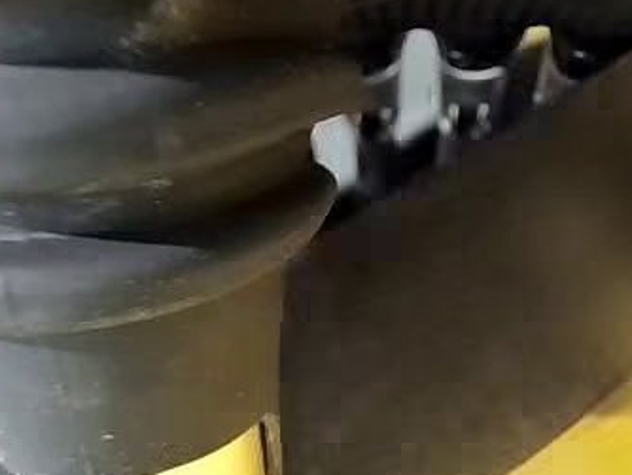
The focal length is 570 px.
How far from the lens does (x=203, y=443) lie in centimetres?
7.1

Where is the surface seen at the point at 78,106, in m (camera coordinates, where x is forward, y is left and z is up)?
(0.046, 0.018, 0.010)

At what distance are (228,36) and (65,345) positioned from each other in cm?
3.4

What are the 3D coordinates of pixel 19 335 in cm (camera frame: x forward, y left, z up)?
(5.9, 2.8, -1.0)

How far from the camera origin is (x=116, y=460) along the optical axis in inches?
2.73

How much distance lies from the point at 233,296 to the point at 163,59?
0.026 meters

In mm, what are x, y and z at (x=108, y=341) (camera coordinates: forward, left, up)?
(61, 21, -11)

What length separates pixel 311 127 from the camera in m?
0.067

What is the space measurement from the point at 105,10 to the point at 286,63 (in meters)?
0.016

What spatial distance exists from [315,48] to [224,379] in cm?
3.9

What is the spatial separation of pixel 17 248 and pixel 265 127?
2.5cm

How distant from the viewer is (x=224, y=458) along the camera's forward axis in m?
0.074

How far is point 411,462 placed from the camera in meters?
0.097

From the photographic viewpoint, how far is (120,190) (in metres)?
0.052

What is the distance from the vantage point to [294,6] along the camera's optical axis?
0.175 ft

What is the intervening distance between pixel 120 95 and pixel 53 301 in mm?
20

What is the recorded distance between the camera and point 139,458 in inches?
2.74

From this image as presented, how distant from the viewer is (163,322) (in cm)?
6.1
